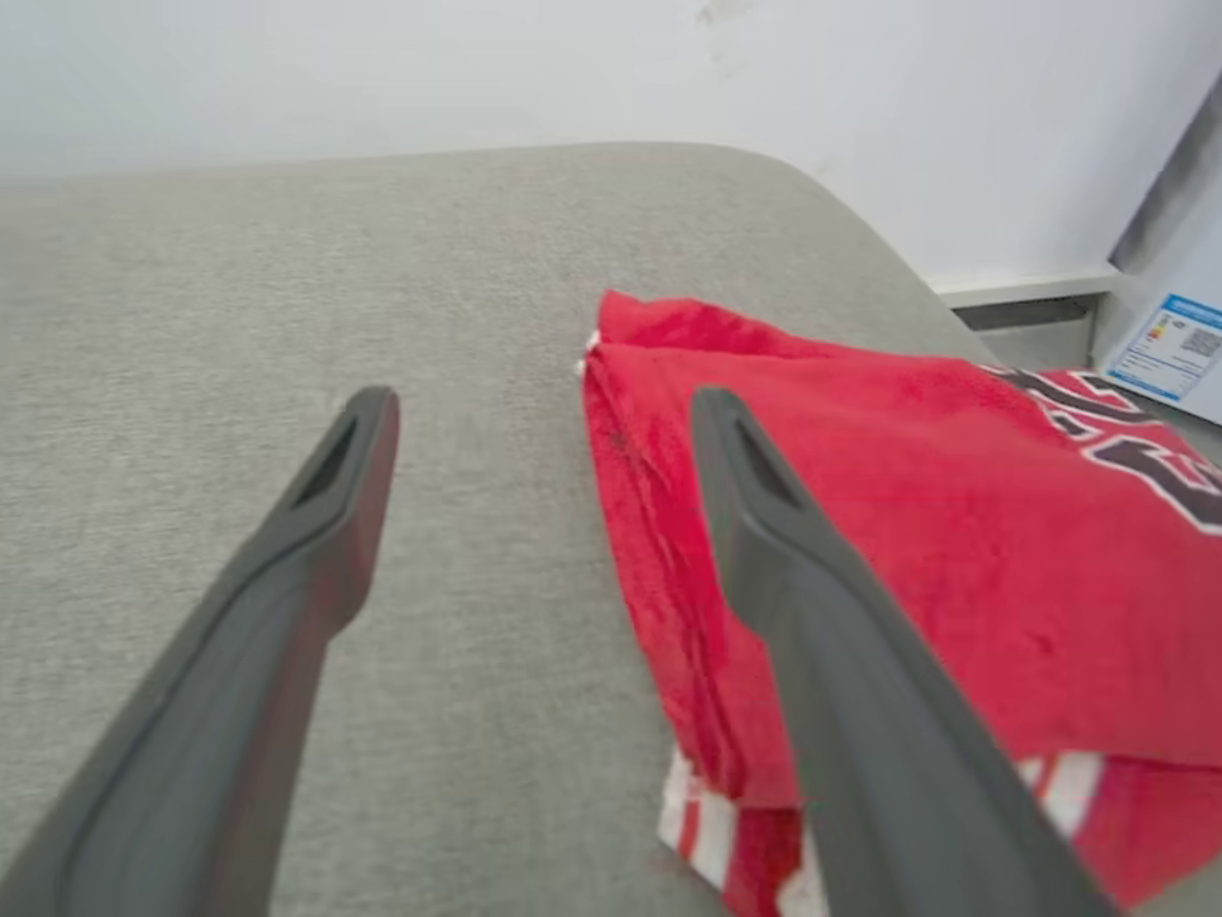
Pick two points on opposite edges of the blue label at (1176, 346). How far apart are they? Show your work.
True span ≈ 7.6 cm
Edge pixels: (1147, 320), (1205, 373)
Span in pixels = √((1205 − 1147)² + (373 − 320)²) = 79 px
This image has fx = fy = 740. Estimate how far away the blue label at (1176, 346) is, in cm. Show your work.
Distance from the camera = focal length × true span / span in pixels = 740 × 7.6 / 79 = 71.2 cm
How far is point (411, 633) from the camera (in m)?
0.186
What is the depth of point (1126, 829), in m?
0.161
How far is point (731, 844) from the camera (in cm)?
15.2
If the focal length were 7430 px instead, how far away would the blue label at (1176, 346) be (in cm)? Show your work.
Distance from the camera = focal length × true span / span in pixels = 7430 × 7.6 / 79 = 714.8 cm
